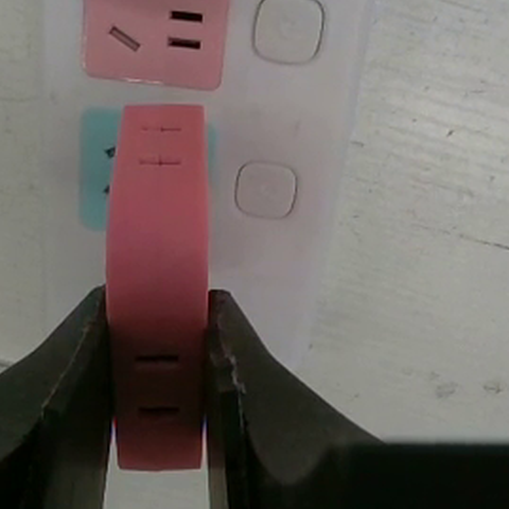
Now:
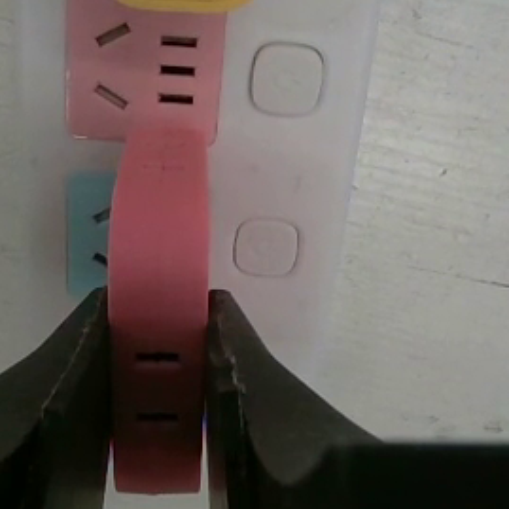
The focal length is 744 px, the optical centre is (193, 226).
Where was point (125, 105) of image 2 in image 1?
[138, 47]
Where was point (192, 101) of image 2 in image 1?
[199, 46]
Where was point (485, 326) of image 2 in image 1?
[488, 288]
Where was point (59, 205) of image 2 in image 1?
[76, 143]
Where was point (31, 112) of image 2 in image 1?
[52, 54]
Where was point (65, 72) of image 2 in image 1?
[83, 18]
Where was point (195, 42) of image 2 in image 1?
out of view
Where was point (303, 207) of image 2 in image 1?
[303, 155]
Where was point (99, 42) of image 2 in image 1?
out of view
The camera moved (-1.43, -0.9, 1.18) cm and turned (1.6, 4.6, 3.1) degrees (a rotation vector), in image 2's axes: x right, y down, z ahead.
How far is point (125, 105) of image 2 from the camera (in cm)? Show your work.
In image 1: (138, 47)
Lens distortion: small
With the camera's turn undone = (138, 47) rotated by (-1.6, -4.6, -3.1) degrees = (69, 72)
Disparity in x = 69 - 125 = -56 px
Pixels from centre = 69 - 193 = -124 px
Depth = (focal length × move right - pixels from centre × move ahead) / disparity = (744 × (-1.43) - (-124) × 1.18) / (-56) = (-1063.92 - (-146.32)) / (-56) = -917.6 / (-56) = 16.4 cm
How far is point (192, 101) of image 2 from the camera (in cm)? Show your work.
In image 1: (199, 46)
Lens distortion: small
With the camera's turn undone = (199, 46) rotated by (-1.6, -4.6, -3.1) degrees = (130, 69)
Disparity in x = 130 - 192 = -62 px
Pixels from centre = 130 - 193 = -63 px
Depth = (focal length × move right - pixels from centre × move ahead) / disparity = (744 × (-1.43) - (-63) × 1.18) / (-62) = (-1063.92 - (-74.34)) / (-62) = -989.58 / (-62) = 16.0 cm
